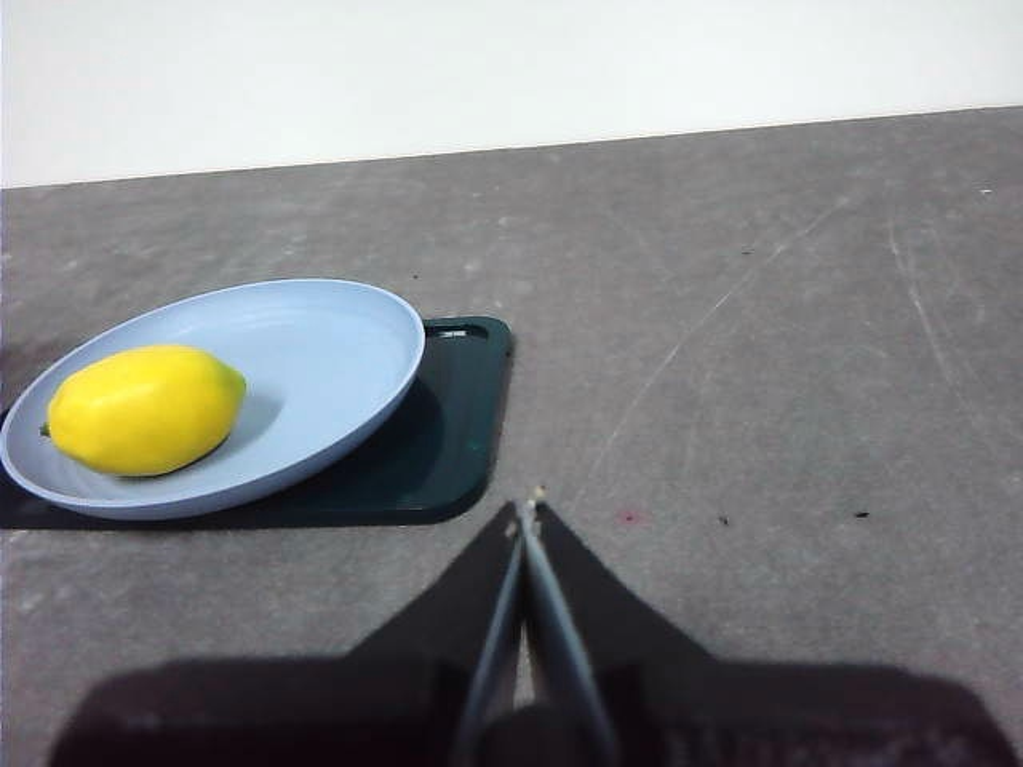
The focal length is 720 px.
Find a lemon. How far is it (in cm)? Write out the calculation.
Location: (147, 408)
Endpoints: (143, 347), (143, 475)
Apparent size = 475 - 347 = 128 px
Real size ≈ 5.7 cm
Distance = focal length × real size / apparent size = 720 × 5.7 / 128 = 32.1 cm
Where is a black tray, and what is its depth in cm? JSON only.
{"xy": [421, 470], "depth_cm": 32.2}
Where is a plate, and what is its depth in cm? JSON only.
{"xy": [325, 350], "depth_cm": 40.7}
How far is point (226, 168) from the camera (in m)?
0.771
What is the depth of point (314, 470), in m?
0.304
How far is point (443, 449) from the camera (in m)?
0.334
